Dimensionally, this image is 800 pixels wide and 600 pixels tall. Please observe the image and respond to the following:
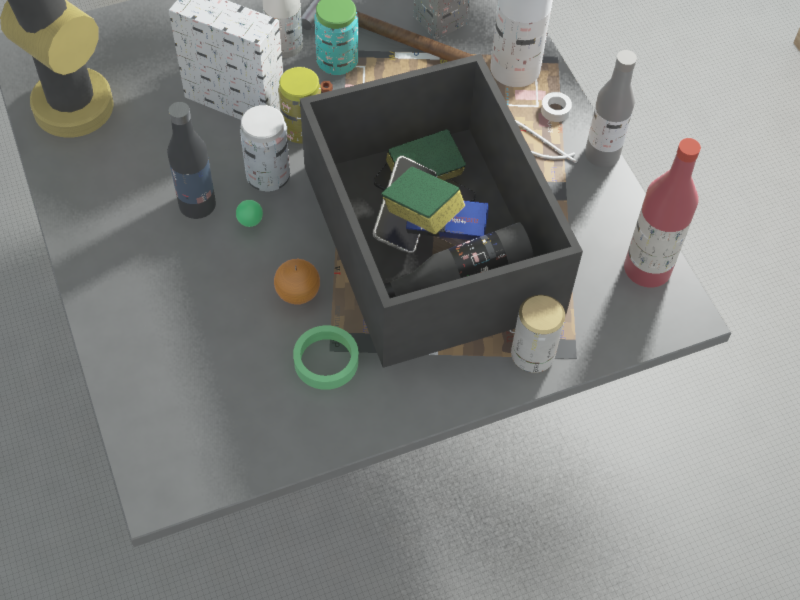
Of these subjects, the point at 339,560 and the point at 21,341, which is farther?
the point at 21,341

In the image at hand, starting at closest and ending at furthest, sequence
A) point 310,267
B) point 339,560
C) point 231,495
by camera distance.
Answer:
point 231,495, point 310,267, point 339,560

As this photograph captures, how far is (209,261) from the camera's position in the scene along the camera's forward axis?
6.383 ft

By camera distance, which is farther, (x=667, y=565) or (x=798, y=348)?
(x=798, y=348)

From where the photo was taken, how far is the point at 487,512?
2492 mm

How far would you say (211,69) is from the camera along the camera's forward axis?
2023 millimetres

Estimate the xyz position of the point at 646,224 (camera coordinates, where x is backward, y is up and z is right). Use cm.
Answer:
(-182.5, 11.1, 36.4)

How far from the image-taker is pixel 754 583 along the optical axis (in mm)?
2425

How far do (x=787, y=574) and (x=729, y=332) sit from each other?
2.536 ft

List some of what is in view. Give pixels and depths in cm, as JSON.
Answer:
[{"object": "jar", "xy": [336, 36], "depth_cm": 207.0}]

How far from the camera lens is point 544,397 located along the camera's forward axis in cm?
183.2

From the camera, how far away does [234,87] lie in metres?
2.033

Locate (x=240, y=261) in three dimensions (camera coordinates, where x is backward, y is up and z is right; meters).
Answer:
(-1.947, 0.061, -0.251)

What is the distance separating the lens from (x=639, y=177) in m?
2.954

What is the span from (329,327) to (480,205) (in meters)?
0.294

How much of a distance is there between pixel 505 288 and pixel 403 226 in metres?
0.236

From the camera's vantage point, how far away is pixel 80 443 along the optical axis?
8.375 feet

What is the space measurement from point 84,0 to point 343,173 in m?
1.505
